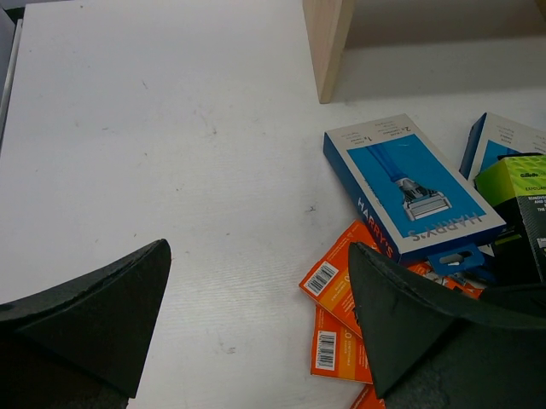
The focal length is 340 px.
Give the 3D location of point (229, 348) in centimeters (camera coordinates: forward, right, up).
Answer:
(36.2, -4.6, -15.1)

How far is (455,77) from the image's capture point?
492 millimetres

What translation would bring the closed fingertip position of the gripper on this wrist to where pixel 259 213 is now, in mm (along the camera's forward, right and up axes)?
(267, -9, 11)

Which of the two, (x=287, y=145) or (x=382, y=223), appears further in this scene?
(x=287, y=145)

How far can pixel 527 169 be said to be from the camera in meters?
0.339

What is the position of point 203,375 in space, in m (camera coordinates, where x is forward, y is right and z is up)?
(0.352, -0.072, -0.177)

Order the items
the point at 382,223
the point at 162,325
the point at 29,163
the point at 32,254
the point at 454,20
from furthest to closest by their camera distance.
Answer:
the point at 454,20 > the point at 29,163 > the point at 32,254 > the point at 162,325 > the point at 382,223

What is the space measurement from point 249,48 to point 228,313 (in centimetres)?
38.8

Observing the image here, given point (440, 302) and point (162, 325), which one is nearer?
point (440, 302)

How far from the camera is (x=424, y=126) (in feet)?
1.518

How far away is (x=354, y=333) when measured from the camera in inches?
12.72

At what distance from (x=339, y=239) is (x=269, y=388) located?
0.569ft

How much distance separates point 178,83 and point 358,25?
29.7 cm

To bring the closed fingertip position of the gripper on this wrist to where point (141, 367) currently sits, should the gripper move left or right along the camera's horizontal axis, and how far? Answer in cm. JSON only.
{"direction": "left", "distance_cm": 4.1}

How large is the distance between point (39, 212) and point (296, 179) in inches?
12.83

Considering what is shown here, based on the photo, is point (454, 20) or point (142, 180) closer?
point (142, 180)

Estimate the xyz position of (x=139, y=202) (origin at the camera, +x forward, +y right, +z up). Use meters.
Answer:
(0.421, -0.166, 0.008)

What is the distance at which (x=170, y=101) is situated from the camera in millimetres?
475

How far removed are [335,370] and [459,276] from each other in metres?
0.152

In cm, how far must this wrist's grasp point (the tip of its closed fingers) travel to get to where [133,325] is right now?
6.1

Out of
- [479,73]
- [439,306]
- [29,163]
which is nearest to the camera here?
[439,306]

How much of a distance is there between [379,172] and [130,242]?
0.301 meters

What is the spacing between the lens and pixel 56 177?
433mm

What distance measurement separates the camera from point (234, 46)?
0.512 metres

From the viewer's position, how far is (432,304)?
80 millimetres

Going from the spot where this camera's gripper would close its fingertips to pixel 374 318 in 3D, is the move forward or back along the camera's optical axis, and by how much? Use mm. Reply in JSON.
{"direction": "back", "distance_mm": 35}

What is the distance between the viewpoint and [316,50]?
0.474 metres
